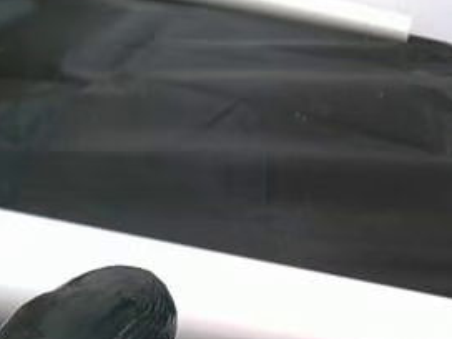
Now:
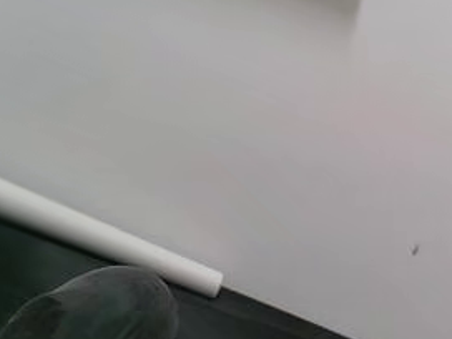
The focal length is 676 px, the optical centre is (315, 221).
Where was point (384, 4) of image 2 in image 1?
out of view
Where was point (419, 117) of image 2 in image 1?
out of view
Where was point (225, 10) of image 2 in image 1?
out of view
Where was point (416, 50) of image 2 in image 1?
out of view
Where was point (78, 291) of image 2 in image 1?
on the gripper
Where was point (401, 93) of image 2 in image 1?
out of view
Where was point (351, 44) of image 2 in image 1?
out of view
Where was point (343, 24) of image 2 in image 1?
out of view
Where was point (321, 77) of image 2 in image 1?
out of view
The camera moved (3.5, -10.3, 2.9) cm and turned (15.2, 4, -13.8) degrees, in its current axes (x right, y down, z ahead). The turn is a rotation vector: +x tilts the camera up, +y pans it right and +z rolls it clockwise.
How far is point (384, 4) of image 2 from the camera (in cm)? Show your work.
Same point in image 1: out of view, so can't triangulate
Estimated depth ≈ 58.2 cm
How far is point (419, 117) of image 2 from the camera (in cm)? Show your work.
Same point in image 1: out of view, so can't triangulate
Estimated depth ≈ 59.9 cm
